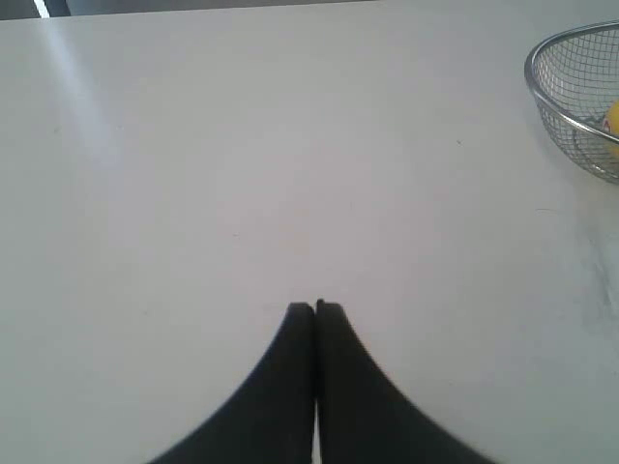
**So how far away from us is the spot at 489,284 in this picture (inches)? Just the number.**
12.1

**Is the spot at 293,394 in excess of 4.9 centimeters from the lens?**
Yes.

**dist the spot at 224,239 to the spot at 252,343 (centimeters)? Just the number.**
9.0

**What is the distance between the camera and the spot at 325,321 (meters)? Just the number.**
0.105

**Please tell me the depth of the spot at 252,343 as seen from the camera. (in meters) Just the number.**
0.285

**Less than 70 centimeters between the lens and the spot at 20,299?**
Yes.

